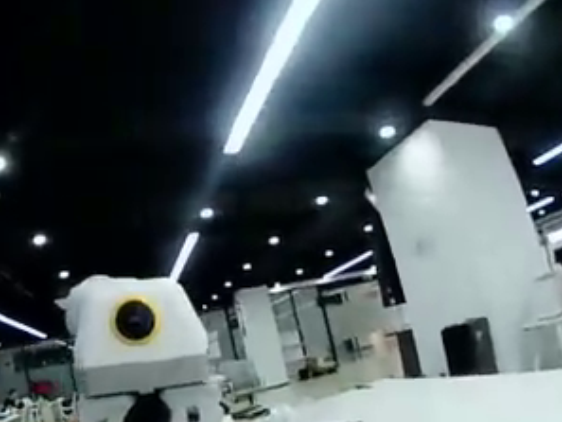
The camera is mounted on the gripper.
[INFO] closest between the surface at 474,275 and the surface at 133,316: The surface at 133,316.
[INFO] measured depth of the surface at 407,313: 356 centimeters.
[INFO] further back: the surface at 250,182 or the surface at 481,332: The surface at 250,182.
